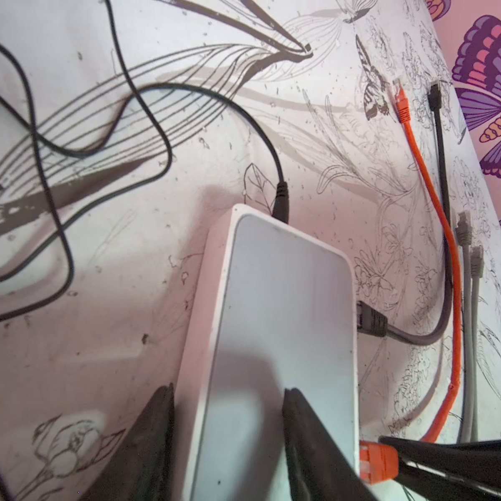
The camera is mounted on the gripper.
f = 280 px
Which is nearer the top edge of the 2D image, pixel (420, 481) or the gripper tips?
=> the gripper tips
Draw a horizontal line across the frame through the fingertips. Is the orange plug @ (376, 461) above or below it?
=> below
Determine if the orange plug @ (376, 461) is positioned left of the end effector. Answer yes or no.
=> no
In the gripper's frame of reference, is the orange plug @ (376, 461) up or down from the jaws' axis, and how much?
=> 4.1 cm down
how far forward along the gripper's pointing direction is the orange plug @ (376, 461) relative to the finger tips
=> about 0.5 cm
